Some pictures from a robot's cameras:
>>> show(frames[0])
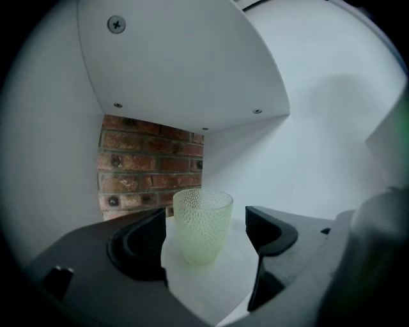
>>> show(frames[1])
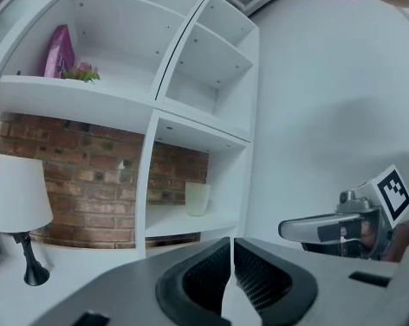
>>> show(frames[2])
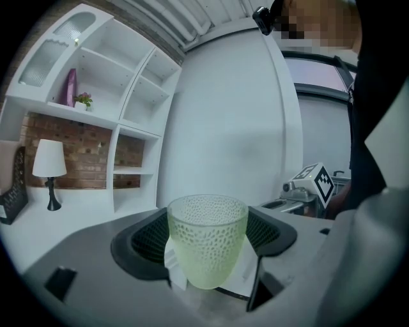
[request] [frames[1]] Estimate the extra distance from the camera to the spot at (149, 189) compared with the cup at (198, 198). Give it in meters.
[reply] by 0.172 m
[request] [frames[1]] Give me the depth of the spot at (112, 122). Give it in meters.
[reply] Around 0.364 m.
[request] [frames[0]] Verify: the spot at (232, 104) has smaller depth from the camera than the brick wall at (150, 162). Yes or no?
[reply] yes
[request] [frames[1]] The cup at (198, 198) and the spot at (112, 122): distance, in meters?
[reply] roughly 0.345 m
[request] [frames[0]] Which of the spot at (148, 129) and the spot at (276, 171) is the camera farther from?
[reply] The more distant is the spot at (148, 129).
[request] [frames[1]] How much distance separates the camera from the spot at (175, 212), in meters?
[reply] 0.389 m from the camera.
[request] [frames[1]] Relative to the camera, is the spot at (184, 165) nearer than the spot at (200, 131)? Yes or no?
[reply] no
